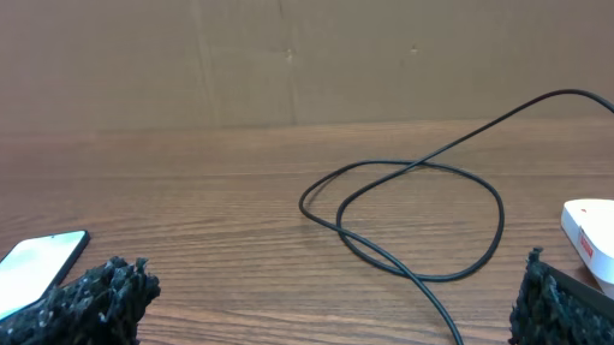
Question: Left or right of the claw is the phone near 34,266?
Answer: Hmm, left.

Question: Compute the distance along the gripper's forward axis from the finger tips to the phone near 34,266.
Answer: About 21.8 cm, forward only.

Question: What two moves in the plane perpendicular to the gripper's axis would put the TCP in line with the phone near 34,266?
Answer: Move 29.6 cm to the left and 20.1 cm down.

